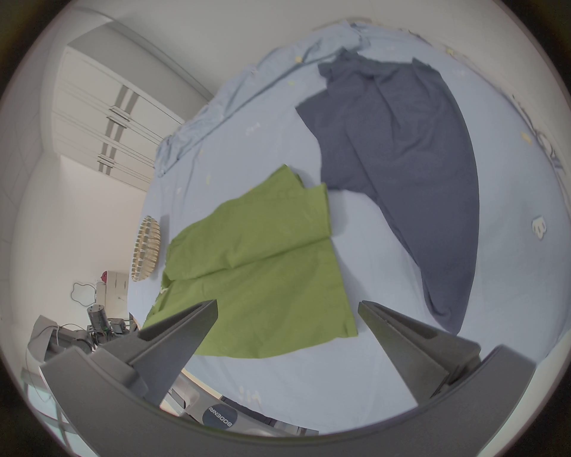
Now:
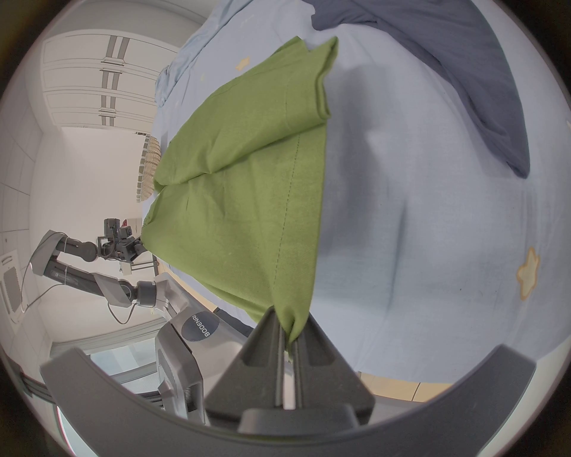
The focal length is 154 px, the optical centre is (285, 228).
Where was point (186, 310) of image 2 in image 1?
[199, 402]
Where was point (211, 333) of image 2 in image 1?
[232, 423]
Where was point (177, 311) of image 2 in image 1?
[188, 402]
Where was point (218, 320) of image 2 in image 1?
[236, 412]
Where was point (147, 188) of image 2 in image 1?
[146, 272]
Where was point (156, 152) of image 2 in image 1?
[157, 238]
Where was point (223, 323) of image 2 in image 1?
[242, 414]
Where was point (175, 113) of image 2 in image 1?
[178, 202]
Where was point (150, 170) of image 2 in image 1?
[150, 256]
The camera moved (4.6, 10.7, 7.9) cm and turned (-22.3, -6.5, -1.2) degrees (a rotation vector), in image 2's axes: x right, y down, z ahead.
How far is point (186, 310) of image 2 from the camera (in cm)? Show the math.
Same point in image 1: (199, 402)
Lens distortion: too large to triangulate
Estimated depth ≈ 27.9 cm
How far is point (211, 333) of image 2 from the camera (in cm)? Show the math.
Same point in image 1: (232, 423)
Lens distortion: too large to triangulate
Estimated depth ≈ 22.0 cm
